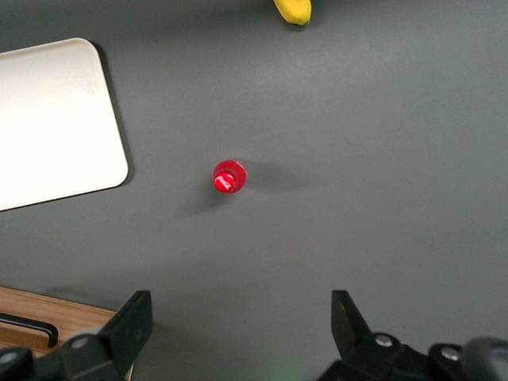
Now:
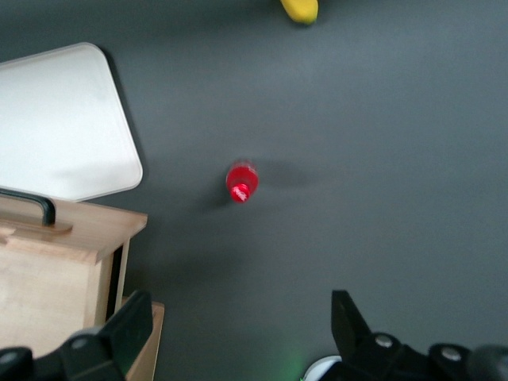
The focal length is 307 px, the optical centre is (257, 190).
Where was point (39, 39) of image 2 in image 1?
[31, 32]
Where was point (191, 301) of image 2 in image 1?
[173, 311]
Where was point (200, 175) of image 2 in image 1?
[188, 174]
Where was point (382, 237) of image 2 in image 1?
[377, 246]
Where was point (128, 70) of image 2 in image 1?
[119, 65]
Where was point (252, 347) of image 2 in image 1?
[237, 365]
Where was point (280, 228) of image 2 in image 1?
[270, 234]
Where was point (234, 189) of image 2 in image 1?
[218, 178]
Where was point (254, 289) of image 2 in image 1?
[241, 299]
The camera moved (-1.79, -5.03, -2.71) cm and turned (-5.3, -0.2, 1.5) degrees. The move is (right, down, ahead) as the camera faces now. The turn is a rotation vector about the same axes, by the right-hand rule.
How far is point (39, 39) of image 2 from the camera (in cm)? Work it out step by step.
Match in image 1: (31, 32)
Lens distortion: small
Corrected for the turn = (31, 32) rotated by (5.3, 0.2, -1.5) degrees = (16, 1)
Shift in y = 1 - 39 = -38 px
Pixels from centre = 1 - 190 = -189 px
Depth = (focal length * move down - pixels from centre * move ahead) / shift = (307 * (-5.03) - (-189) * (-2.71)) / (-38) = (-1544.21 - 512.19) / (-38) = -2056.4 / (-38) = 54.1 cm
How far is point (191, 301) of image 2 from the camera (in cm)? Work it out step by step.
Match in image 1: (173, 311)
Lens distortion: small
Corrected for the turn = (173, 311) rotated by (5.3, 0.2, -1.5) degrees = (179, 281)
Shift in y = 281 - 301 = -20 px
Pixels from centre = 281 - 190 = 91 px
Depth = (focal length * move down - pixels from centre * move ahead) / shift = (307 * (-5.03) - 91 * (-2.71)) / (-20) = (-1544.21 - (-246.61)) / (-20) = -1297.6 / (-20) = 64.9 cm
